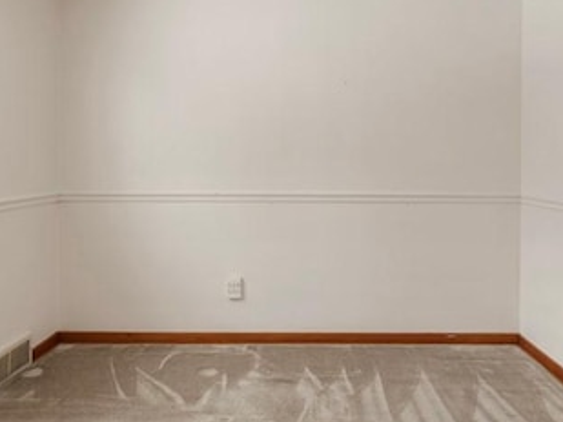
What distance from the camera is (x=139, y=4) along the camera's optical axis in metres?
2.71

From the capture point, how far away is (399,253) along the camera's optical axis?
9.11 ft

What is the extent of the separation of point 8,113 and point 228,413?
1.87 m

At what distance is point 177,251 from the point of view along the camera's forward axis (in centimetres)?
285

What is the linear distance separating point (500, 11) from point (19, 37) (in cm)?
280

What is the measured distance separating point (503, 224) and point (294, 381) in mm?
1595

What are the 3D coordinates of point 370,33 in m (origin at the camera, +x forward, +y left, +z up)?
(2.65, -0.57, 1.12)

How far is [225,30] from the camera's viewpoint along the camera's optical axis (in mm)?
2697

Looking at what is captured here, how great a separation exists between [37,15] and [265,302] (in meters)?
2.17

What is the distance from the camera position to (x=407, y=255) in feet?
9.10

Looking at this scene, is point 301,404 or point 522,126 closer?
point 301,404

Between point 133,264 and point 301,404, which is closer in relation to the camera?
point 301,404

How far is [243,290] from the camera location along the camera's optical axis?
283cm

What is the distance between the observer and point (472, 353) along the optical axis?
2.63 metres

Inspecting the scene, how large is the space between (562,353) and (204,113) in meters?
2.42

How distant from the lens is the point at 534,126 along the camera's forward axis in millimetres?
2490

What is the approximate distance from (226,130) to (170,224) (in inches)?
27.5

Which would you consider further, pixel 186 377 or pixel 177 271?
pixel 177 271

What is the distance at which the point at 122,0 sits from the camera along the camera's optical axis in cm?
271

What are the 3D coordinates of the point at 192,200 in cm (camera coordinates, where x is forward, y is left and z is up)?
(281, 55, 8)

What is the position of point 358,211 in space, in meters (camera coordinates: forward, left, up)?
(2.77, -0.50, 0.01)
